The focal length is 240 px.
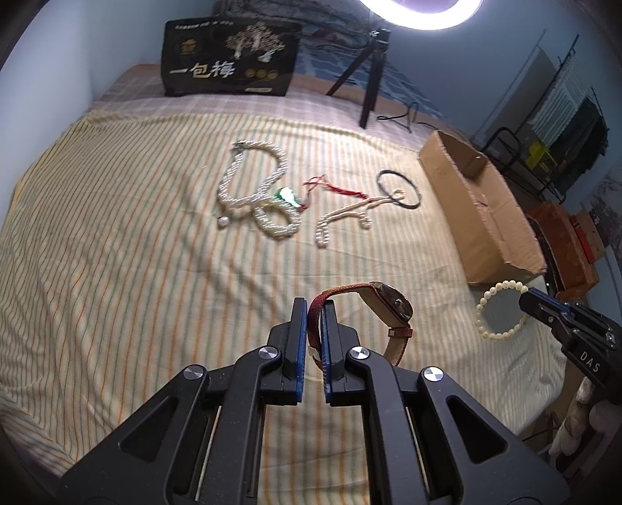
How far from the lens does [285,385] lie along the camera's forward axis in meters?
0.063

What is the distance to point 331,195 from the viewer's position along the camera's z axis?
10.32 inches

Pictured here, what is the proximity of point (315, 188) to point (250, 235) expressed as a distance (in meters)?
0.095

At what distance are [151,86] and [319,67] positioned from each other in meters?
0.522

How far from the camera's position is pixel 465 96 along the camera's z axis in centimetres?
139.2

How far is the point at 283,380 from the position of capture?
6.5cm

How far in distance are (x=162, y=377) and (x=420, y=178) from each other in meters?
0.402

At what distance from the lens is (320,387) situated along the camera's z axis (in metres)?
0.157

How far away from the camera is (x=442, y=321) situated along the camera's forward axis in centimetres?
21.5

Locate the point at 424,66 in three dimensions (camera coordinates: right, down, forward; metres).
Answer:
(0.829, -1.320, 1.248)

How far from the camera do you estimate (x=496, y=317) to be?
0.238m

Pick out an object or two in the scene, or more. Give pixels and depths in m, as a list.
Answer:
- striped bed cover (117,272): 0.152 m
- red-strapped watch (383,311): 0.125 m

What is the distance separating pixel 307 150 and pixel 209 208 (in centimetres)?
15.4

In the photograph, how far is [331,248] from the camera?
0.225m

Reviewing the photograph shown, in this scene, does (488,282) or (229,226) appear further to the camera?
(488,282)

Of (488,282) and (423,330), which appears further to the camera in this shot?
(488,282)

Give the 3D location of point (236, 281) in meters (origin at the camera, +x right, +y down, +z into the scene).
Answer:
(-0.060, 0.029, 0.183)

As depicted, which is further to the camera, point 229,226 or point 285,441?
point 229,226
